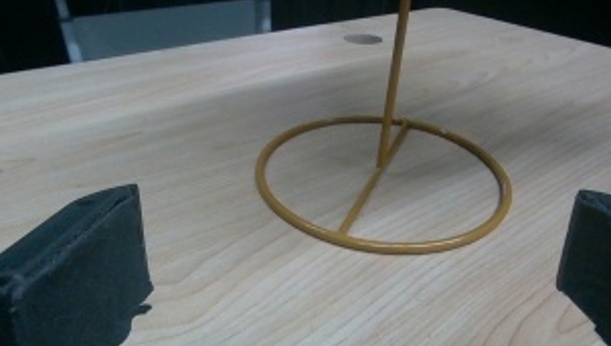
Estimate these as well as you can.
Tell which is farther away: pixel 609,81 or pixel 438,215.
Looks like pixel 609,81.
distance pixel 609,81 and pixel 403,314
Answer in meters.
About 0.407m apart.
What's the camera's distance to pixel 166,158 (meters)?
Close to 0.298m.
